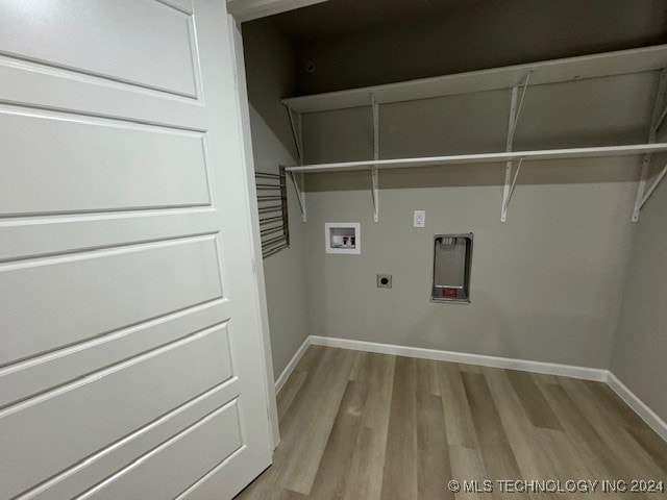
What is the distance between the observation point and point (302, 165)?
7.14ft

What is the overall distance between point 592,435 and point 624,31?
2.26 m

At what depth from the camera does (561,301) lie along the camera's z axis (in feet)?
6.05

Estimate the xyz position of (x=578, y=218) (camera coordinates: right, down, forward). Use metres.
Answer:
(1.58, -0.21, 1.72)

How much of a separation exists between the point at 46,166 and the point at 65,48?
12.1 inches

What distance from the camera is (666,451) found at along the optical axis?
1366mm

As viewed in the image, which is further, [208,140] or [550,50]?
[550,50]

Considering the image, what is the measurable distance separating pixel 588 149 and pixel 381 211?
120 centimetres

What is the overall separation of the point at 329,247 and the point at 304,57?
4.81ft

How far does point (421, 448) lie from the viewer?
4.73 feet

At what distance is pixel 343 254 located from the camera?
2.25m

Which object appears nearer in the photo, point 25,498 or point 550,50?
point 25,498

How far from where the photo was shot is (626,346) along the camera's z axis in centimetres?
169

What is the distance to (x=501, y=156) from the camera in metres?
1.54

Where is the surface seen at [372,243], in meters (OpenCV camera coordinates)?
(0.32, -0.05, 2.16)

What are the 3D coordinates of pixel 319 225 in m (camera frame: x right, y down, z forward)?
(-0.12, -0.21, 2.24)

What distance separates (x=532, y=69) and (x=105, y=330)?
7.29ft

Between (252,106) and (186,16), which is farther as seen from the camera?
(252,106)

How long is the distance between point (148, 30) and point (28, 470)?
128 centimetres

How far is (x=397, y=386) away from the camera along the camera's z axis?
191 cm

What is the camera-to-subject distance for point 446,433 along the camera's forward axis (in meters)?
1.52

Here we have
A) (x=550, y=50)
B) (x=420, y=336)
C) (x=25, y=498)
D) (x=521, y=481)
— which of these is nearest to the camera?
(x=25, y=498)

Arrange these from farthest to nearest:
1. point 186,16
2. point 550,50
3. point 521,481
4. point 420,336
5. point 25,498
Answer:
point 420,336, point 550,50, point 521,481, point 186,16, point 25,498
